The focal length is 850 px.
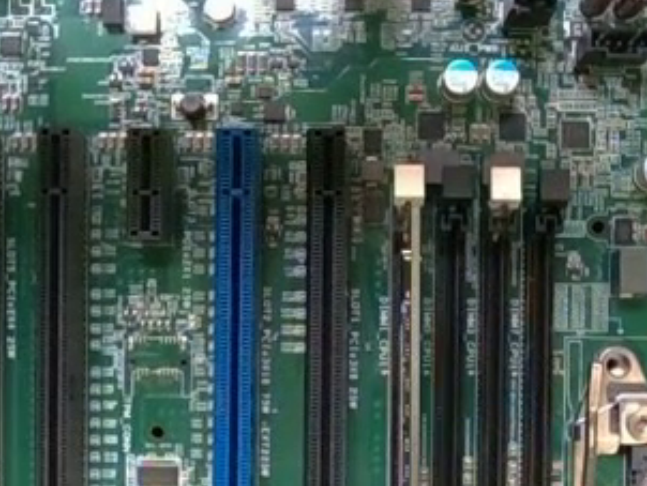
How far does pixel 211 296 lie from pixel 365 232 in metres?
0.039

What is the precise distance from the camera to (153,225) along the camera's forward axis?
193mm

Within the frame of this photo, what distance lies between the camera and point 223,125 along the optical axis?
203 millimetres

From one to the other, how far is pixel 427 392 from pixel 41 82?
0.117 m

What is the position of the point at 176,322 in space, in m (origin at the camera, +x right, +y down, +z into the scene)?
(-0.034, 0.019, 0.199)

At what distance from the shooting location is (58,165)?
0.642ft

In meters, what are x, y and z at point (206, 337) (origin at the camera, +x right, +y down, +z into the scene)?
(-0.027, 0.022, 0.198)

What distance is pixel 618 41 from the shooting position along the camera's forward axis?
192mm

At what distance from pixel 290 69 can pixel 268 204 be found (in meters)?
0.032

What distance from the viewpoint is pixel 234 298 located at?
0.627 ft

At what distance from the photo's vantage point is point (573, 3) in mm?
201

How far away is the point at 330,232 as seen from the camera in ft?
0.639

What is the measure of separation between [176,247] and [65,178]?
0.096 ft

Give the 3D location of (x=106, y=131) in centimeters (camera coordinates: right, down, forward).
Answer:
(-5.1, -2.6, 20.4)

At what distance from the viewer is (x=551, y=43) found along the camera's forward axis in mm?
201

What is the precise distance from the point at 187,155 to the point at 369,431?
0.255 ft

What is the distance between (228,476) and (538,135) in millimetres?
106

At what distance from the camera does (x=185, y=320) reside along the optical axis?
0.653ft
